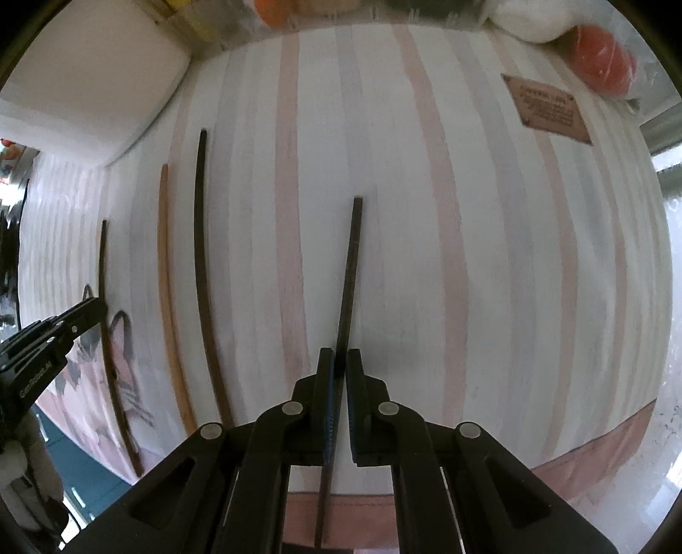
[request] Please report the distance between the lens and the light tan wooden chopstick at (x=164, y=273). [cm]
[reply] Roughly 14.3 centimeters from the viewpoint.
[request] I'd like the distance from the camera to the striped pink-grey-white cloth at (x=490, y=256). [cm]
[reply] 11.5 centimeters from the camera.
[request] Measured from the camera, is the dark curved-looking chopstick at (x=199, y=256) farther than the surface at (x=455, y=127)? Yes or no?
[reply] yes
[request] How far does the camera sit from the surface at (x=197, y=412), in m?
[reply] Roughly 0.141 meters from the viewpoint.
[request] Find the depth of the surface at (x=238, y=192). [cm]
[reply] Roughly 13.1 centimeters from the viewpoint.
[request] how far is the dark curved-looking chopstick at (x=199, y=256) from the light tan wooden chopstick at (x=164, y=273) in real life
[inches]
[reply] Estimated: 1.3 inches.
